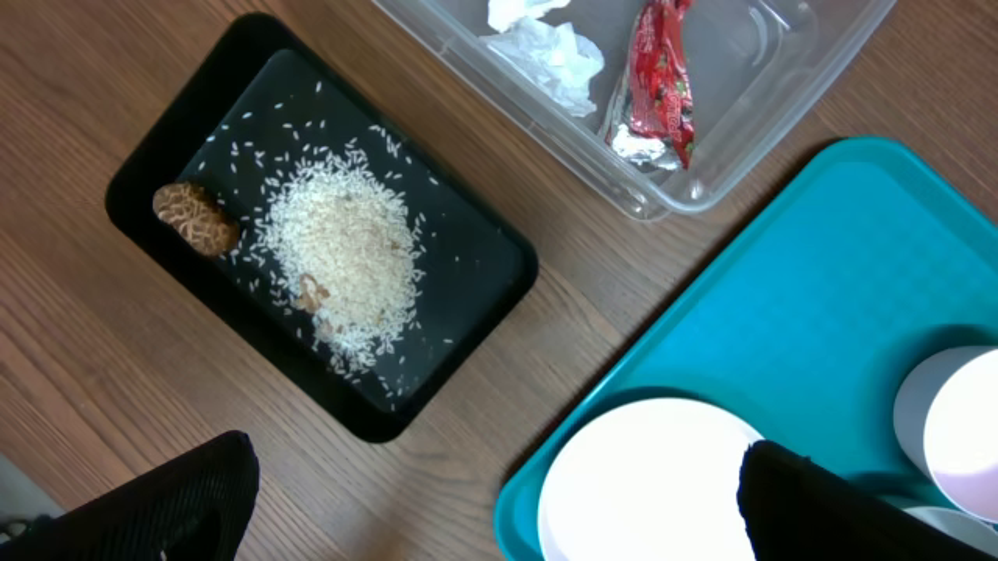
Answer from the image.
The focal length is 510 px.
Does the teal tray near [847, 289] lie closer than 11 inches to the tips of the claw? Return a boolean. False
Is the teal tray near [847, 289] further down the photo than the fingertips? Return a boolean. False.
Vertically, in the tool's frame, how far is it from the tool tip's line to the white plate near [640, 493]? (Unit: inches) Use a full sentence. For the arm to point straight at the white plate near [640, 493], its up/down shift in the gripper's own frame is 9.6 inches down.
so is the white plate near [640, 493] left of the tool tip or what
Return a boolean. False
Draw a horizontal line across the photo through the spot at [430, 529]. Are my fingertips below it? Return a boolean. False.
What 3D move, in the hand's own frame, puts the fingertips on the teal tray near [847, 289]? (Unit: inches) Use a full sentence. The TCP reaches the teal tray near [847, 289] after a tool-frame translation of 10.0 inches right, 3.7 inches down and 10.2 inches forward.
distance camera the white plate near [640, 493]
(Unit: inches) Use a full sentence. The white plate near [640, 493] has a depth from the camera of 15.3 inches.
